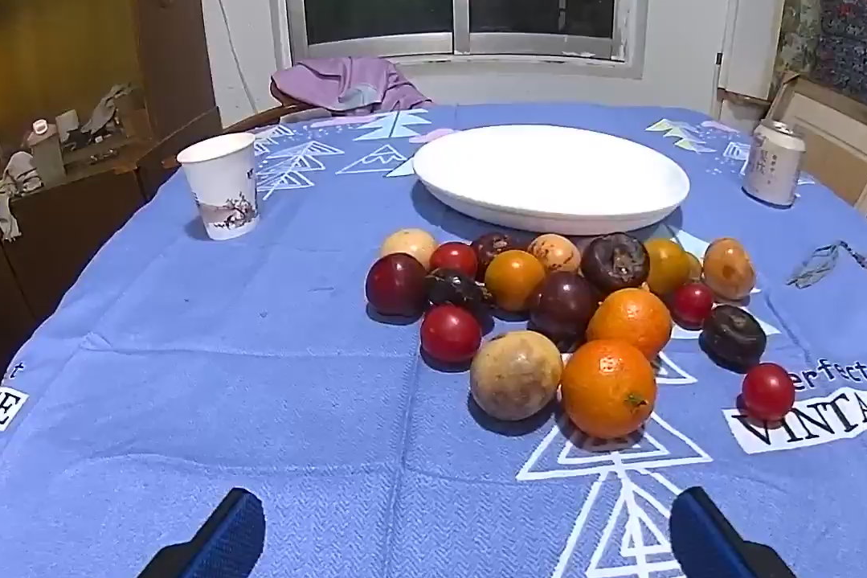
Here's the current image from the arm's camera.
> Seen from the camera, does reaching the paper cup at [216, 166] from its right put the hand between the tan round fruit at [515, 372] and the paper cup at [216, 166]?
Yes.
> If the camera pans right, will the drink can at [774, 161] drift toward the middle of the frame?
Yes.
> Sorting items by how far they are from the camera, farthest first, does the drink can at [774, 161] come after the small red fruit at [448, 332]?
No.
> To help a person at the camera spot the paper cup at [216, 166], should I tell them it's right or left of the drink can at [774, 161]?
Left.
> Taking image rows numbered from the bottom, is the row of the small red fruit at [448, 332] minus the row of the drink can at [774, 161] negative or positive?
Negative.
